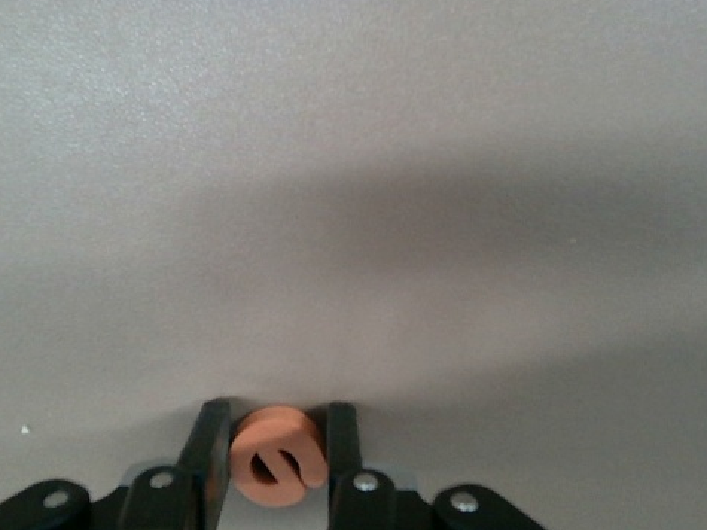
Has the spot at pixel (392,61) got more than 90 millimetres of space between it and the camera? yes
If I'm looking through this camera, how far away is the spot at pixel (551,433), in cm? Somewhere near 16.0 centimetres.
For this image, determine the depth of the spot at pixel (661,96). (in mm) Looks like 141 millimetres.
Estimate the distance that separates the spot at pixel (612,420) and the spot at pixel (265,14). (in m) Looks like 0.139 metres.
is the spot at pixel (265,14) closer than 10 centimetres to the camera no
